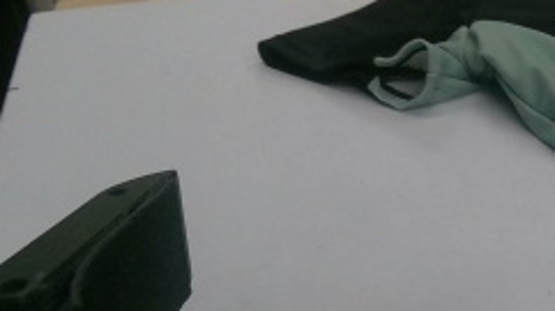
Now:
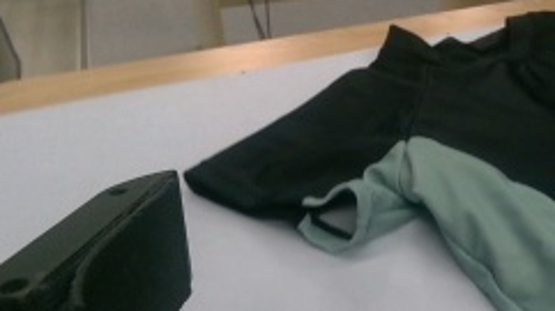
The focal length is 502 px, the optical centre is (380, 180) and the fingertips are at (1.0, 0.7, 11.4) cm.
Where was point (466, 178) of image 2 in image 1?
[531, 44]
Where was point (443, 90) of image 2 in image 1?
out of view
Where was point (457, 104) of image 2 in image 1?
[517, 2]
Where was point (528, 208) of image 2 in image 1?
out of view
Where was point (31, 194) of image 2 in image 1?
[117, 60]
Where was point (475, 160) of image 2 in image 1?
[540, 33]
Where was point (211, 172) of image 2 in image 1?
[285, 43]
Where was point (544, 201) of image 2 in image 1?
out of view
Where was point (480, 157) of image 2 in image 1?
[544, 32]
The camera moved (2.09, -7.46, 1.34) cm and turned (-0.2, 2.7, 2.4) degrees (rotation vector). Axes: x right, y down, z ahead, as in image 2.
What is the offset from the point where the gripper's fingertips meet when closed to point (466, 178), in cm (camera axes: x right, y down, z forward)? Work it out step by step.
Match in image 1: (531, 44)
Lens distortion: small
With the camera's turn undone = (531, 44) rotated by (0.2, -2.7, -2.4) degrees = (500, 38)
Parallax in y = 38 − 178 = -140 px
Pixels from centre = 38 − 180 = -142 px
Depth = (focal length × move down − pixels from centre × move ahead) / parallax = (502 × (-7.46) − (-142) × 1.34) / (-140) = (-3744.92 − (-190.28)) / (-140) = -3554.64 / (-140) = 25.4 cm
Right of the camera = (x − centre x) × depth / focal length = (466 − 380) × 25.4 / 502 = 4.4 cm
Down from the camera = (y − centre y) × depth / focal length = (178 − 180) × 25.4 / 502 = -0.1 cm
Offset = (right, down, depth) − fingertips = (4.4, -0.1, 25.4) − (1.0, 0.7, 11.4) = (3.4, -0.8, 14.0) cm
Between the fingers? no
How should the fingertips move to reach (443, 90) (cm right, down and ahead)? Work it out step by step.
Match in image 1: out of view, so can't triangulate
Estimated depth ≈ 34.4 cm
Right of the camera = (x − centre x) × depth / focal length = (443 − 380) × 34.4 / 502 = 4.3 cm
Down from the camera = (y − centre y) × depth / focal length = (90 − 180) × 34.4 / 502 = -6.2 cm
Offset = (right, down, depth) − fingertips = (4.3, -6.2, 34.4) − (1.0, 0.7, 11.4) = (3.3, -6.9, 23.0) cm
Between the fingers? no
